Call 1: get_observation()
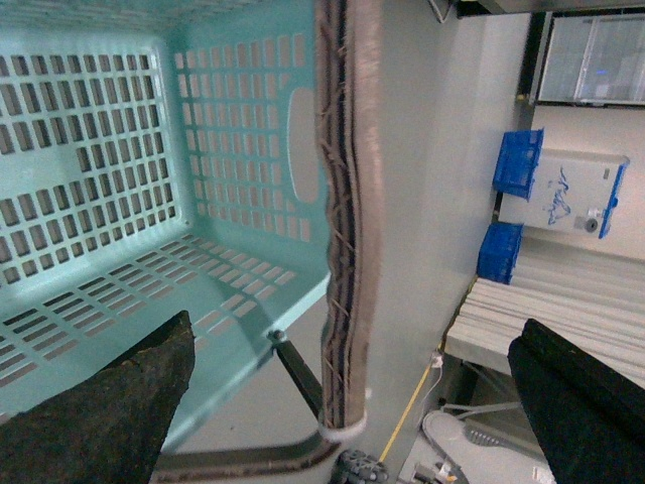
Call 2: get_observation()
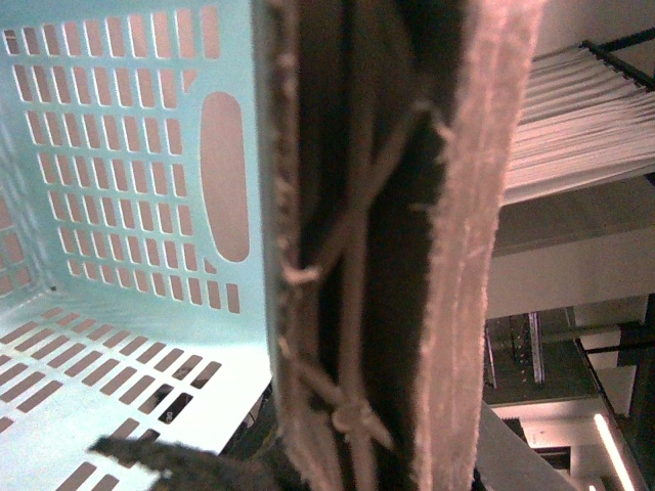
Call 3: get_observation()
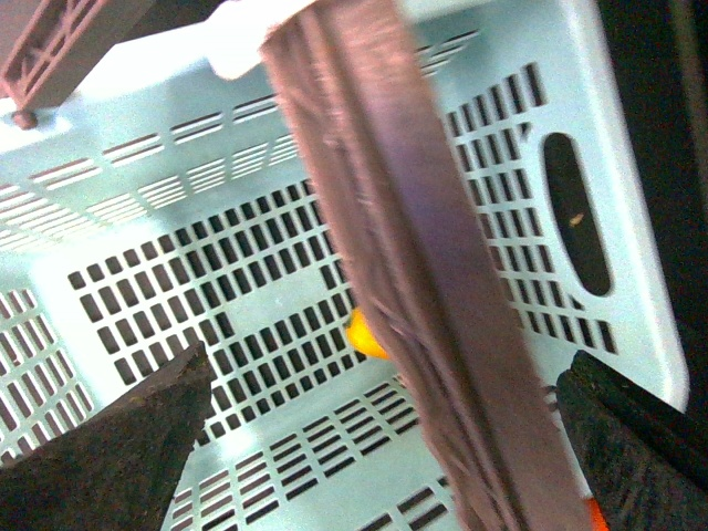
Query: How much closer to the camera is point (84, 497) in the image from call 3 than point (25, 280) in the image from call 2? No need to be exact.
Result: 10in
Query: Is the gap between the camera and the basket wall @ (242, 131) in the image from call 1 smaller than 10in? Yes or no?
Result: no
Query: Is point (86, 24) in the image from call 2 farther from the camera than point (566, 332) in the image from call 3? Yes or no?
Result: no
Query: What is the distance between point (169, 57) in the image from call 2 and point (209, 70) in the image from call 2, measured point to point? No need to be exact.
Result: ~1in
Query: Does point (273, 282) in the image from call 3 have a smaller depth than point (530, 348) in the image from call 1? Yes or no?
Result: no
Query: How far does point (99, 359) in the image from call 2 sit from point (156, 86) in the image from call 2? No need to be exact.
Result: ~7in
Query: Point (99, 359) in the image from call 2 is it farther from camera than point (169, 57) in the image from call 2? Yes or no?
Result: yes
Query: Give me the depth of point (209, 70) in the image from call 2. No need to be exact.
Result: ~9in
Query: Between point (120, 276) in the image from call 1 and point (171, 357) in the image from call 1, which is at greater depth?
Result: point (120, 276) in the image from call 1
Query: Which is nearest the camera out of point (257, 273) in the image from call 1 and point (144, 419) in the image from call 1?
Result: point (144, 419) in the image from call 1
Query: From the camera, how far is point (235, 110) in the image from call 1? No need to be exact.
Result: ~14in
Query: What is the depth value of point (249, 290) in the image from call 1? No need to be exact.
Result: ~14in
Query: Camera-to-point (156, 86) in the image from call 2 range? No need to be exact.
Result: ~10in
